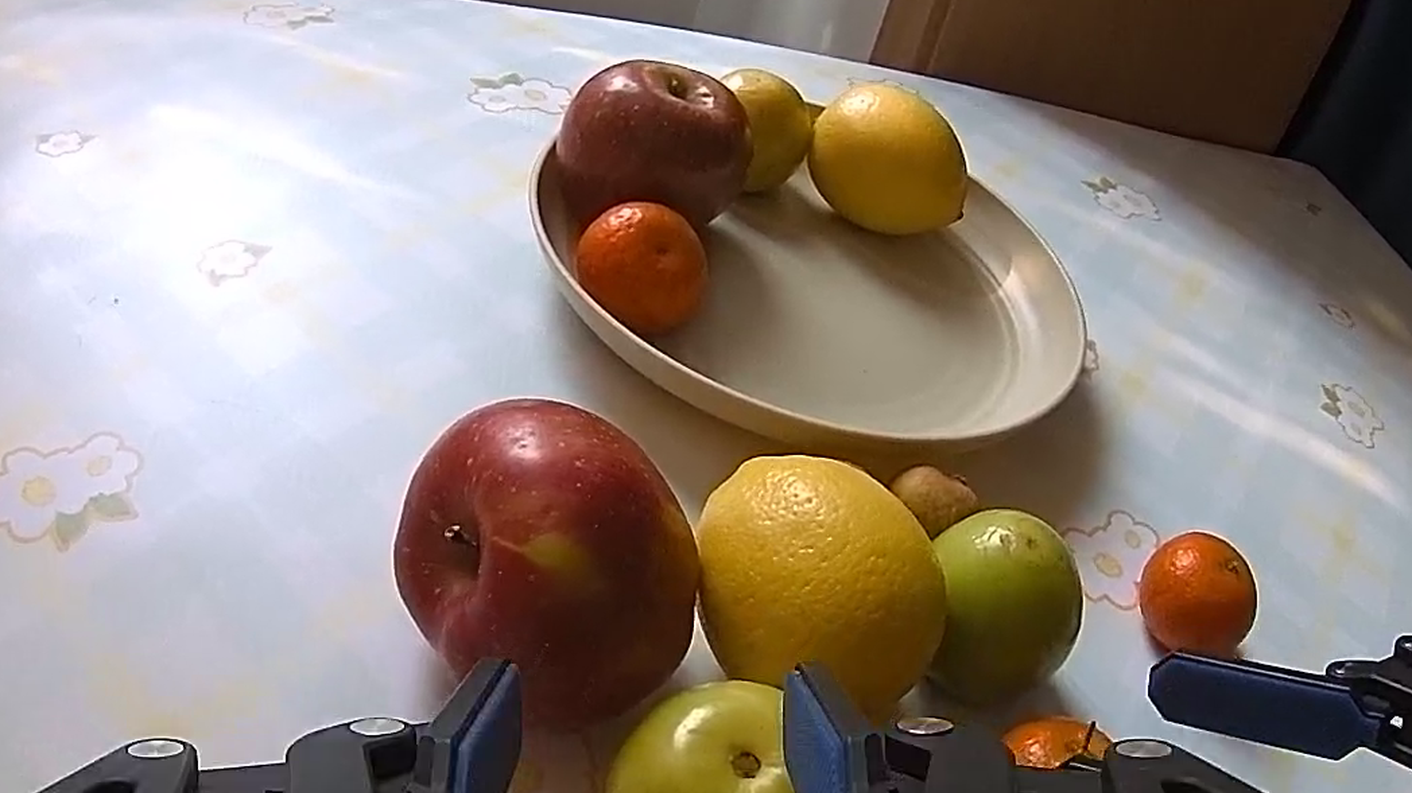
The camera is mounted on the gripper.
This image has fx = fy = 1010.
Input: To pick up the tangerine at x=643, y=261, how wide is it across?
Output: 4.2 centimeters.
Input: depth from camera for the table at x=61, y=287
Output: 28.1 centimeters.
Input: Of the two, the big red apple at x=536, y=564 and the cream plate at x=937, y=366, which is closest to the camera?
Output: The big red apple.
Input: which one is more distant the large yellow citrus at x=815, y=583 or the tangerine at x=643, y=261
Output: The tangerine.
